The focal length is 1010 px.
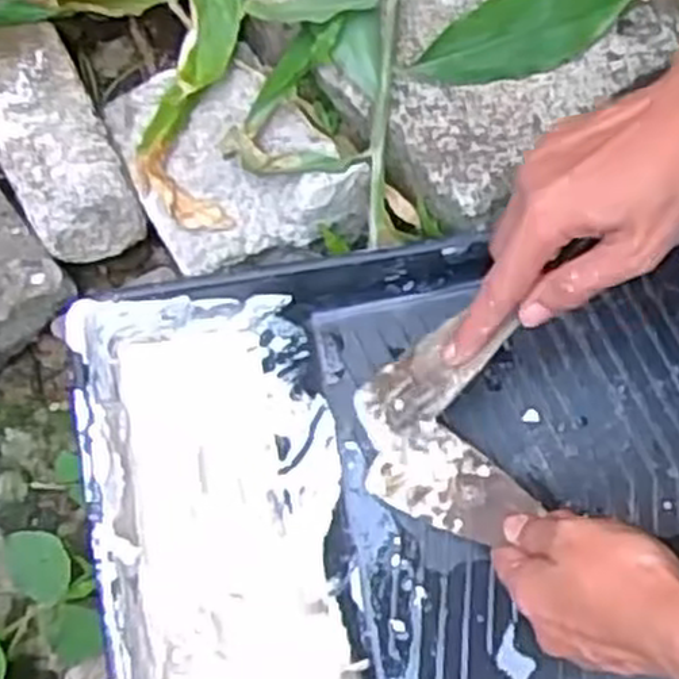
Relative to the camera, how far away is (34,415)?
0.631 m

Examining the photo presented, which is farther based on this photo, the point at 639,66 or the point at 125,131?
the point at 125,131

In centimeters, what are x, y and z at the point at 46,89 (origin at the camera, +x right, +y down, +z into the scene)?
(-17.3, -14.8, 61.7)

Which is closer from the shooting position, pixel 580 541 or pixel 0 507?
pixel 580 541

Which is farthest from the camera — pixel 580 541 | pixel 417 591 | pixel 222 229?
pixel 222 229

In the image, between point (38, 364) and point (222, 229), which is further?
point (38, 364)

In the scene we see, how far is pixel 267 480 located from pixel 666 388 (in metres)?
0.222

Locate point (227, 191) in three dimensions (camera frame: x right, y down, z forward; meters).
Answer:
(-0.064, -0.085, 0.589)

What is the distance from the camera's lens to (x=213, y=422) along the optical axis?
0.572 meters

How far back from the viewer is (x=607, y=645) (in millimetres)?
414

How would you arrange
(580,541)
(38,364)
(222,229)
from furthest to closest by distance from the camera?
(38,364) → (222,229) → (580,541)

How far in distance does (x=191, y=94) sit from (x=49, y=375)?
19.8 cm

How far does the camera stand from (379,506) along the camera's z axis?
1.714ft

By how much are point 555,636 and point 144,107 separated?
1.292 ft

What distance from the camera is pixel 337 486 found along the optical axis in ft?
1.745

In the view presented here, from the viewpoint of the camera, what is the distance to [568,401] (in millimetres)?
532

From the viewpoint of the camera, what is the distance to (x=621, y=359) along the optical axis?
1.750 feet

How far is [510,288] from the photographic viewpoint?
435 millimetres

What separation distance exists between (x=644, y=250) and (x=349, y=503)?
8.23 inches

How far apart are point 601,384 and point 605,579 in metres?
0.150

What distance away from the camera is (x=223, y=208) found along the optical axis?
0.585 meters

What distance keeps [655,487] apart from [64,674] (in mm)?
332

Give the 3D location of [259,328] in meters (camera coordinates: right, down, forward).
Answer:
(-0.044, -0.006, 0.567)
